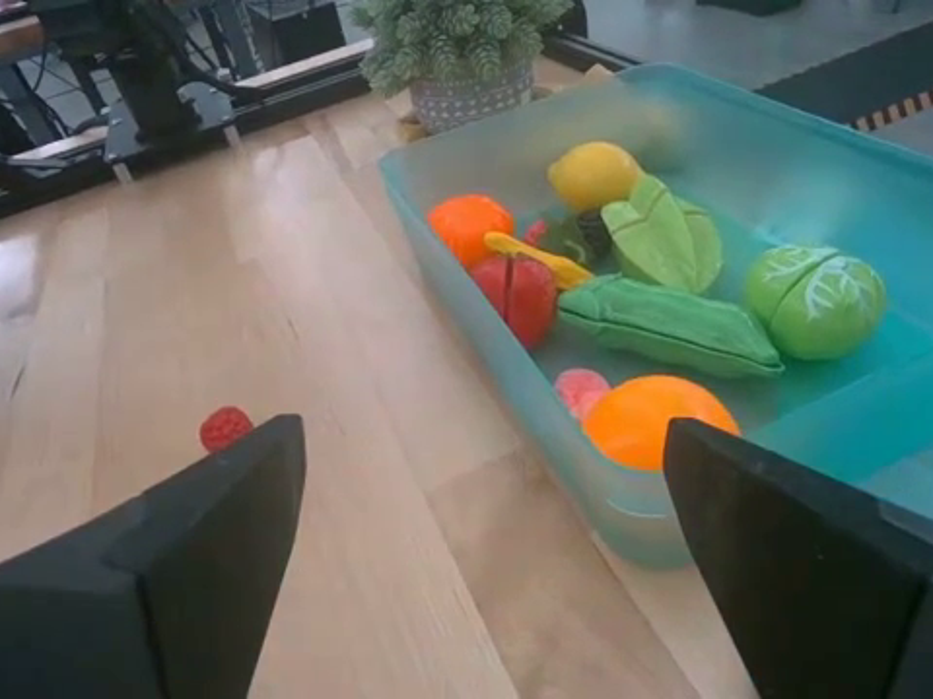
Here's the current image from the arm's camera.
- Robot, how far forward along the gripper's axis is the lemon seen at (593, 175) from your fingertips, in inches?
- For the fingertips to be even with the lemon seen at (593, 175), the arm must advance 10.7 in.
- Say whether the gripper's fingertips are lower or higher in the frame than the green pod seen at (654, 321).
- In the frame, the gripper's fingertips appear lower than the green pod seen at (654, 321).
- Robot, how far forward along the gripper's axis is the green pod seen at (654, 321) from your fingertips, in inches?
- For the fingertips to be even with the green pod seen at (654, 321), the arm must advance 6.4 in.
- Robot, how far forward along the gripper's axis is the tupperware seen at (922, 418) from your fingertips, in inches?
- For the fingertips to be even with the tupperware seen at (922, 418), the arm must advance 3.6 in.
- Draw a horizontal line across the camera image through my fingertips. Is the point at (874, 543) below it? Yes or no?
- Yes.
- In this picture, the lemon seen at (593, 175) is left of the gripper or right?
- Relative to my fingers, the lemon seen at (593, 175) is on my right.
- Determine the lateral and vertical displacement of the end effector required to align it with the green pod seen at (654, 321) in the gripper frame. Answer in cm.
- To line the gripper up with the green pod seen at (654, 321) in its own frame, it should move 8.4 cm right and 3.0 cm down.
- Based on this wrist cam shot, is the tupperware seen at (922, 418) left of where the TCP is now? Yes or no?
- No.
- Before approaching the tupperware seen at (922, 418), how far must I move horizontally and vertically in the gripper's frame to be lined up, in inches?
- Aligning the claw with the tupperware seen at (922, 418) in the tool frame takes 6.1 in right and 1.6 in down.
